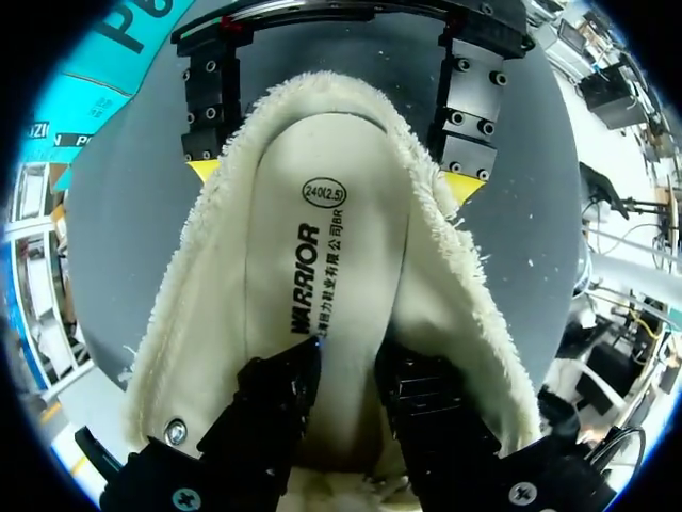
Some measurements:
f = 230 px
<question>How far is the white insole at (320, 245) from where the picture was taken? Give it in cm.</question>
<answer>About 8.8 centimetres.</answer>
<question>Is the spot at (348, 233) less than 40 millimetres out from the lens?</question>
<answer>No.</answer>
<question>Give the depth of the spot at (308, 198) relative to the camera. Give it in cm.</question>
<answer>About 8.5 centimetres.</answer>
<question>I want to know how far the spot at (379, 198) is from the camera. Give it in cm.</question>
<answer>About 8.2 centimetres.</answer>
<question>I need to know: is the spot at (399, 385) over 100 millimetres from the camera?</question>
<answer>No.</answer>
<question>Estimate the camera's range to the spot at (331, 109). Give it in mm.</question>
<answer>About 74 millimetres.</answer>
